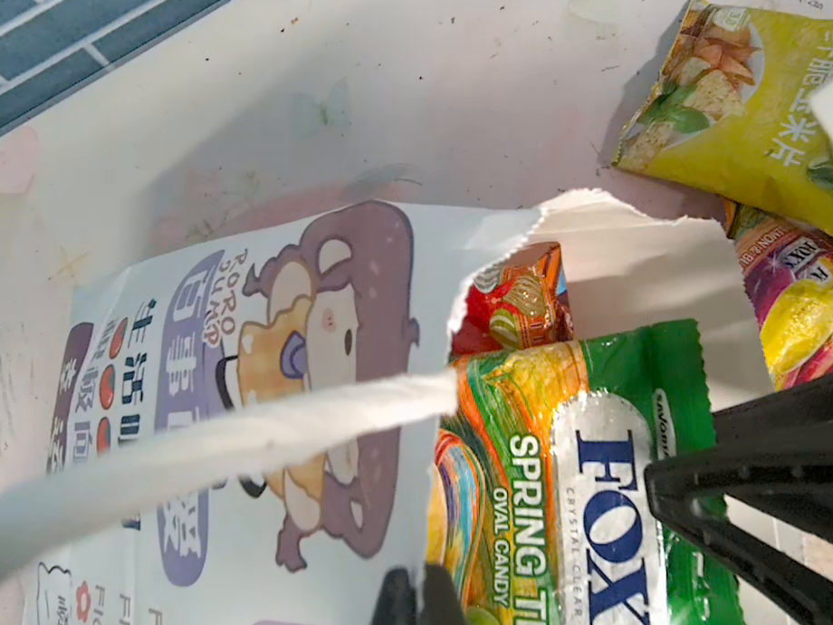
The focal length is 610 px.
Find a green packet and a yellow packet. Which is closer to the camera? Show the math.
Green packet: pixel (601, 611), depth ≈ 19.4 cm
Yellow packet: pixel (722, 132), depth ≈ 33.7 cm
Depths: 19.4 < 33.7
Closer to the camera: green packet
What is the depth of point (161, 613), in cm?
17.2
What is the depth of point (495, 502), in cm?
21.4
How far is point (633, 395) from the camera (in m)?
0.203
